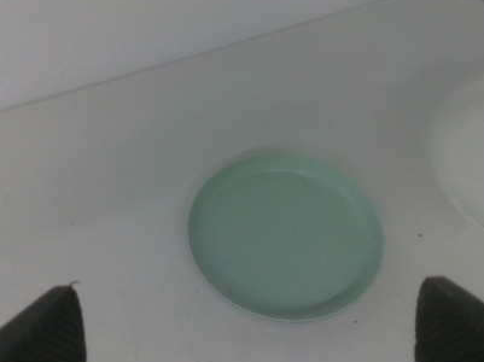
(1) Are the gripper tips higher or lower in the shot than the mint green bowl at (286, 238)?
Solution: The gripper tips are lower in the shot.
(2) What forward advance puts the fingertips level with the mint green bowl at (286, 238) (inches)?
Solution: About 14.6 inches, forward only.
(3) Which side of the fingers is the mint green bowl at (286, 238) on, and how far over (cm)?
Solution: 5.0 centimetres to the right, more or less.
